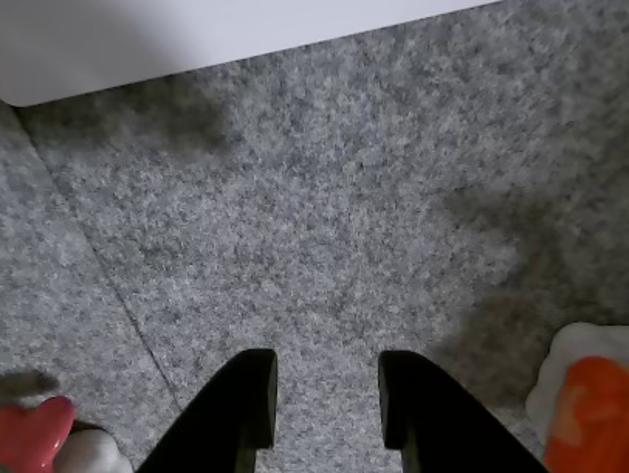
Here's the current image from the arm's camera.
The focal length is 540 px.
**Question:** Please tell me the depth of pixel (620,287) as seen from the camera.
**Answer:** ~8.0 inches

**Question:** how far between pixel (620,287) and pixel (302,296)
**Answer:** ~4.8 inches

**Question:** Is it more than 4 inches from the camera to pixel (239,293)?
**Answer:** Yep

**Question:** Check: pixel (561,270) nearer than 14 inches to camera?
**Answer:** Yep

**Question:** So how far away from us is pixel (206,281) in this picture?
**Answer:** ~8.0 inches

